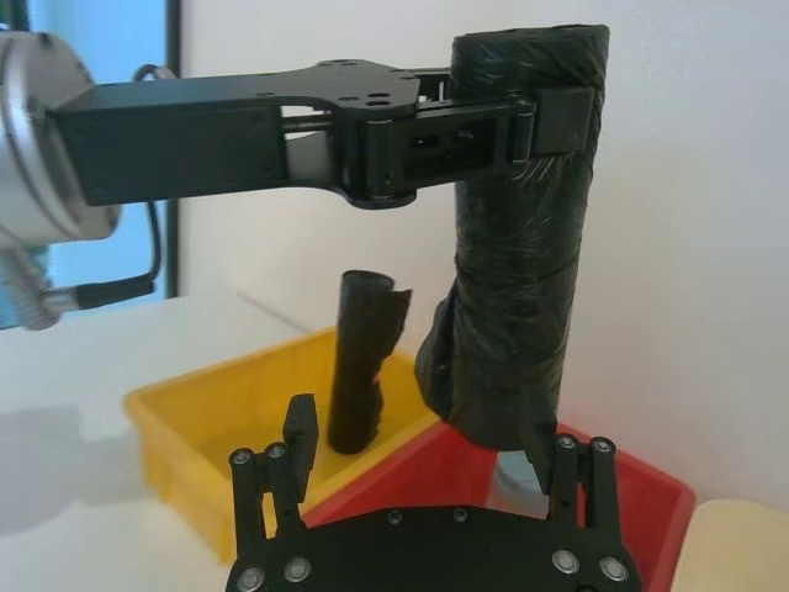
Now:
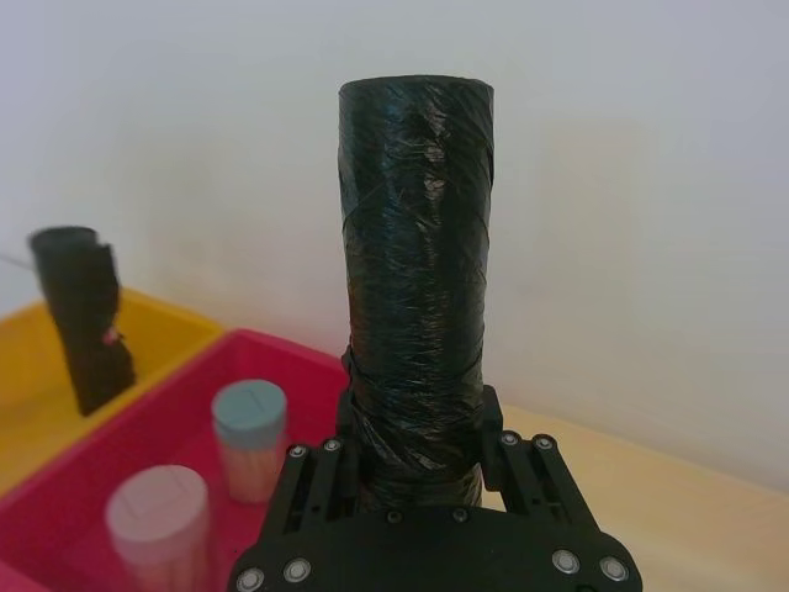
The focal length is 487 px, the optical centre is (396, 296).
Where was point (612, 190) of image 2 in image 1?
out of view
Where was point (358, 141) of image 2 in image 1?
on the gripper
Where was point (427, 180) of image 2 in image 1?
moved
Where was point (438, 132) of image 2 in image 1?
moved
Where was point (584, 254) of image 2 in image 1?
out of view
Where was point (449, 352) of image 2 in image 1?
moved
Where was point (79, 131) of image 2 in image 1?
hidden
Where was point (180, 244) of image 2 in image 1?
hidden
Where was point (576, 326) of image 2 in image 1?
out of view
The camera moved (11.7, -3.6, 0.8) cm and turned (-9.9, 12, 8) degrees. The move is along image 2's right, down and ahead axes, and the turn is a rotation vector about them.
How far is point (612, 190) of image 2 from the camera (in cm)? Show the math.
Same point in image 1: out of view, so can't triangulate
Depth ≈ 34.0 cm
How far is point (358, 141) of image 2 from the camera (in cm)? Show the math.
Same point in image 1: it moves with the camera, so can't triangulate
Depth ≈ 12.3 cm
